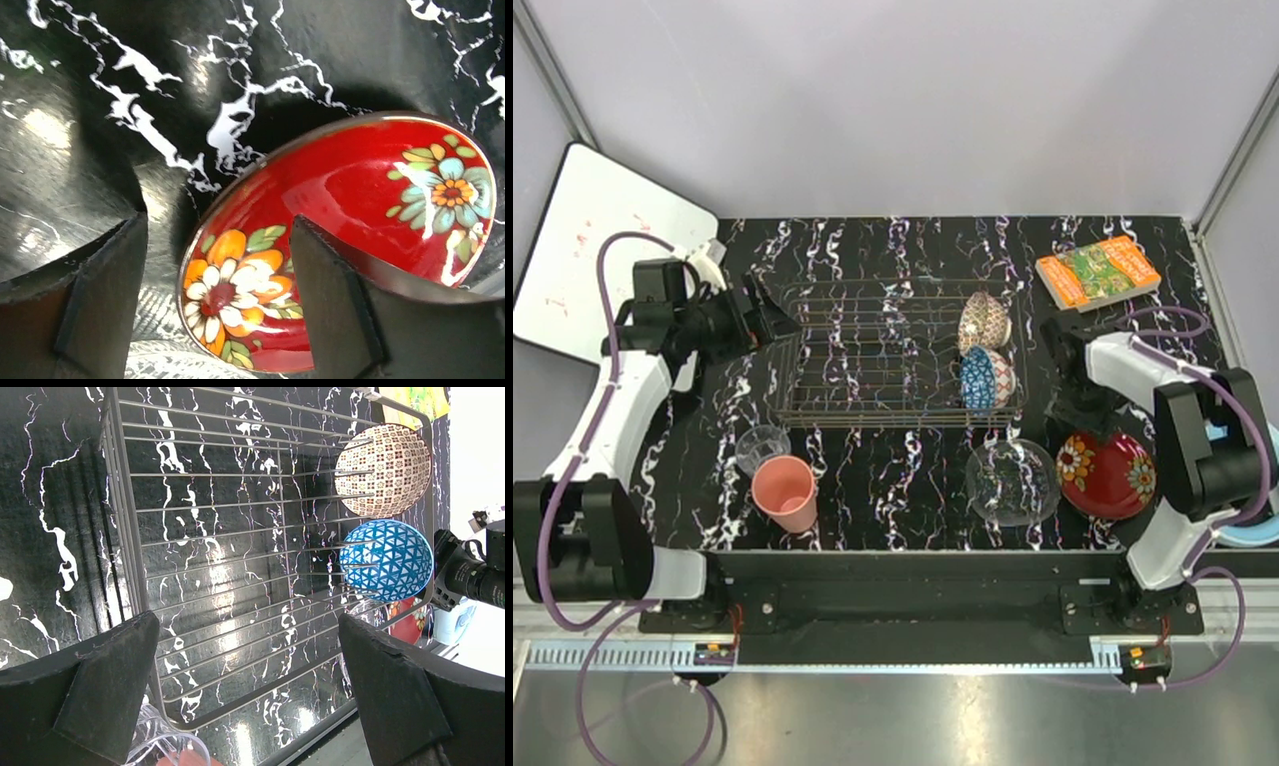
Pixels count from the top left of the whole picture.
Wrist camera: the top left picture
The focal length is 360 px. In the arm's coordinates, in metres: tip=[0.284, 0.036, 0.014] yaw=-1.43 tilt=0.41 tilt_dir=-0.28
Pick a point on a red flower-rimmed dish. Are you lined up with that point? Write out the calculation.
Red flower-rimmed dish: at (352, 218)
Where the gripper would land: (215, 222)
Offset right in the picture ≈ 0.067 m
Offset up in the picture ≈ -0.011 m
Picture right, in the arm's axes = (cos(yaw), sin(yaw)) = (cos(-1.43), sin(-1.43)) = (0.140, -0.990)
Picture up, in the arm's axes = (-sin(yaw), cos(yaw)) = (0.990, 0.140)
Move = offset right × picture right + offset up × picture up = 0.067 × (0.140, -0.990) + (-0.011) × (0.990, 0.140) = (-0.002, -0.068) m
New position = tip + move = (0.284, 0.036) + (-0.002, -0.068) = (0.282, -0.032) m
Length of the move = √((-0.002)² + (-0.068)²) = 0.068 m
Lined up (within 0.02 m)? 0.068 ≥ 0.02, so no
